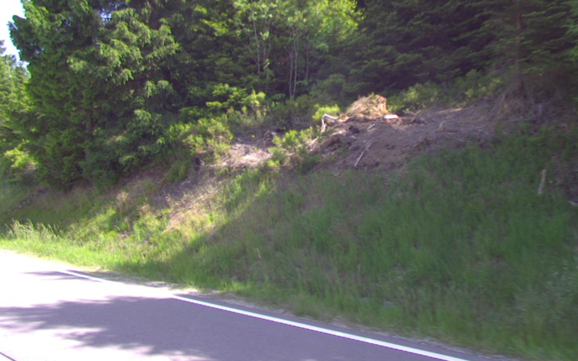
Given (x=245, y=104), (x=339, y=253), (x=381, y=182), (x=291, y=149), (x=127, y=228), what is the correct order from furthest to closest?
1. (x=245, y=104)
2. (x=127, y=228)
3. (x=291, y=149)
4. (x=381, y=182)
5. (x=339, y=253)

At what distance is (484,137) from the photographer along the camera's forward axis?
9.52m

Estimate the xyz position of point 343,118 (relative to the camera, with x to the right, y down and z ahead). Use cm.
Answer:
(137, -153, 1267)

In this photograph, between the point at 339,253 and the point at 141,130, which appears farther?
the point at 141,130

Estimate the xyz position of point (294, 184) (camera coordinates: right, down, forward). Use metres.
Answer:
(0.13, 0.09, 11.07)

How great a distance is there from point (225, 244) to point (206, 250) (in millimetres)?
455

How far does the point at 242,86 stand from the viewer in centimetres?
1633

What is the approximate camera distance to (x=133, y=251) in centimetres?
1286

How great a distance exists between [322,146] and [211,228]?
320 cm

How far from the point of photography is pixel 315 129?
13582 mm

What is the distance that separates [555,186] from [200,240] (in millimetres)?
7284

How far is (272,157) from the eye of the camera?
13124 mm

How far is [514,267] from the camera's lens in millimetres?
7051

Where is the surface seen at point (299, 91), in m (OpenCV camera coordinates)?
(0.37, -2.93, 17.05)

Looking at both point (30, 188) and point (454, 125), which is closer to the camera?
point (454, 125)

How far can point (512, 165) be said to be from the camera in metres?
8.47

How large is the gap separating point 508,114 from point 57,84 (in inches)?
568

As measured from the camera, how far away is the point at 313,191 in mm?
10820

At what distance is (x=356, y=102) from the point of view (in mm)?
14931

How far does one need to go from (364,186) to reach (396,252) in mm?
2141

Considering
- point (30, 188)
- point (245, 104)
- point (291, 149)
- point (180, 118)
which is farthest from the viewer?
point (30, 188)

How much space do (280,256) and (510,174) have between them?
432 cm

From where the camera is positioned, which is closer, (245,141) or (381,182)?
(381,182)
